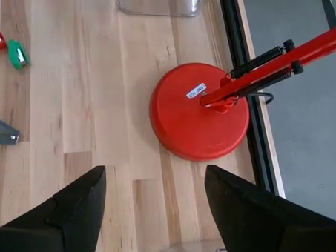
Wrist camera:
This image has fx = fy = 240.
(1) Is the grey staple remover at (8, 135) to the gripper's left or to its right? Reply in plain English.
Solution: Left, judging by the image.
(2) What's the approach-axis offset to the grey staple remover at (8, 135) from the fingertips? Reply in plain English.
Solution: The grey staple remover at (8, 135): 0.193 meters.
